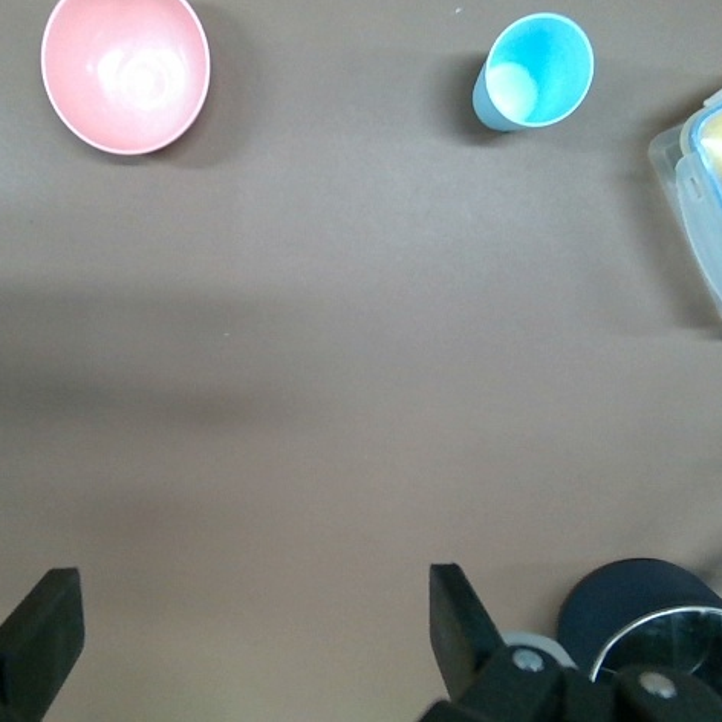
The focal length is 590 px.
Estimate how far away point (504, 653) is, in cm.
10.8
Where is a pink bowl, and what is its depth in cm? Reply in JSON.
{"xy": [126, 49], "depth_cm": 49.7}
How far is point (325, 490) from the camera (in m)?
0.584
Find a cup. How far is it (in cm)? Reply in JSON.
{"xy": [536, 75], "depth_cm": 49.1}
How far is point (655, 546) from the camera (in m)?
0.580
